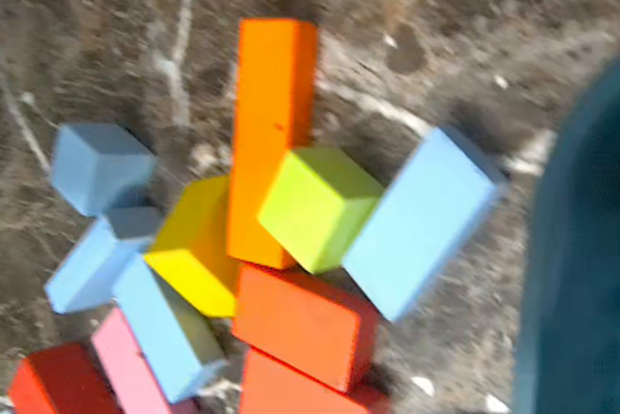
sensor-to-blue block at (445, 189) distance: 0.21 m
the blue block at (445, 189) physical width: 0.03 m
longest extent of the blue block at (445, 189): 0.06 m
